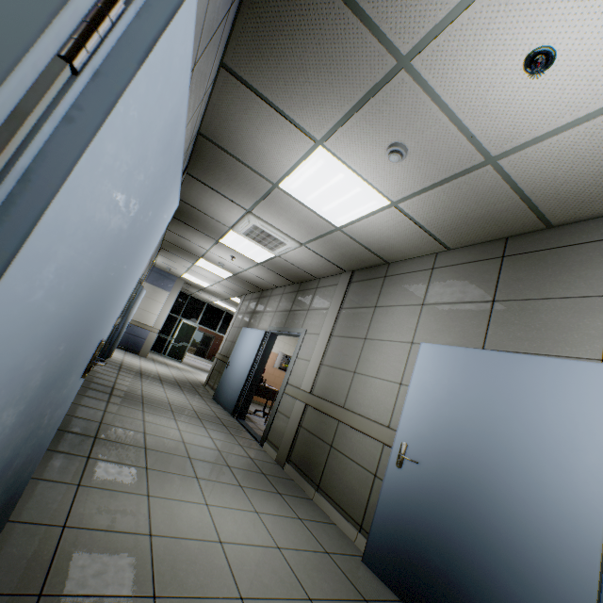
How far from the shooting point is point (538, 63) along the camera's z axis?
5.34 ft

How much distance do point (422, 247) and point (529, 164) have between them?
1570 mm

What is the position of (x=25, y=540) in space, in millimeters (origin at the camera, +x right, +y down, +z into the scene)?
(-1443, 1251, 1579)

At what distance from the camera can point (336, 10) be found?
1.76 metres

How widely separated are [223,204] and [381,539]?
4471 mm

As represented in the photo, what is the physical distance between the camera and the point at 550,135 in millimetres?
1987

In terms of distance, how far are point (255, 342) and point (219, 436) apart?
2764 millimetres

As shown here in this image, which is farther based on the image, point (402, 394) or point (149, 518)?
point (402, 394)

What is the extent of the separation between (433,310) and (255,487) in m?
2.83

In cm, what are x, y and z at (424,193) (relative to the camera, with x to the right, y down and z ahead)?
(117, -103, 288)

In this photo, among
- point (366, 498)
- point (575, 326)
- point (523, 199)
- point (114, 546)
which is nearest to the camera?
point (114, 546)

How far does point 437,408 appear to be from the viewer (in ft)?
8.76

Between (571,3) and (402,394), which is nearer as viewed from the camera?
(571,3)

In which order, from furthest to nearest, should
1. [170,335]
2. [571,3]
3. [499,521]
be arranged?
[170,335] → [499,521] → [571,3]

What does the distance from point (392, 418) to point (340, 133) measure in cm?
286

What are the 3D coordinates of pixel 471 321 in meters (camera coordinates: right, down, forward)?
(1.68, 0.20, 2.98)

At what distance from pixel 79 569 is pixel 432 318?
3.40 metres

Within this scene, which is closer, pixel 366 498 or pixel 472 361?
pixel 472 361

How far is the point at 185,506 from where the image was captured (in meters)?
2.46

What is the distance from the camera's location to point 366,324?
4.32m

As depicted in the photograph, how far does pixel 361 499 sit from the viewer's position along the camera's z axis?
314 centimetres

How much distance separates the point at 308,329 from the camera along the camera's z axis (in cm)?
566

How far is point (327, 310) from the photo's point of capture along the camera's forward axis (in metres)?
5.39
